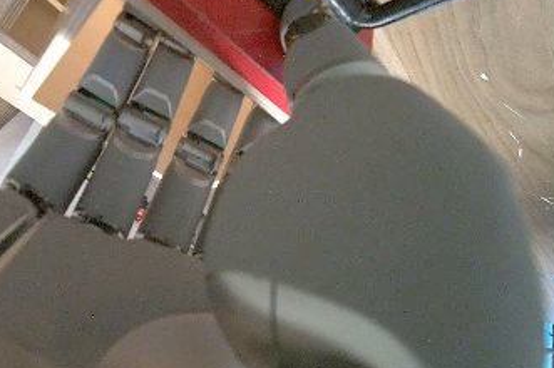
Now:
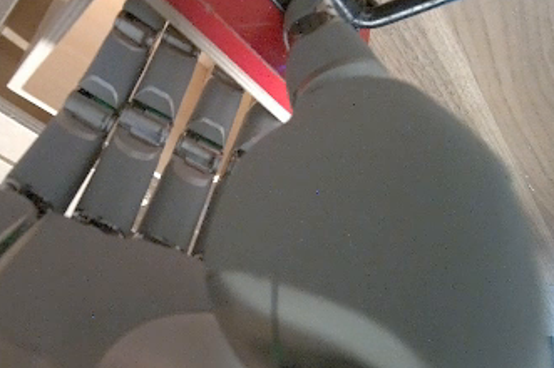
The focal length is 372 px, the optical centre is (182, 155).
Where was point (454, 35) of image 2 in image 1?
[389, 42]
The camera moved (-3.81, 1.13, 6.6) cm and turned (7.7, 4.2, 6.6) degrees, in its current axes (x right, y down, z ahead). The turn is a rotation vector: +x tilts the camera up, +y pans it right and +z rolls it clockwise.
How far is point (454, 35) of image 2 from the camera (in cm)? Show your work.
Same point in image 1: (389, 42)
Lens distortion: small, but non-square pixels can throw off triangulation
Depth ≈ 21.3 cm
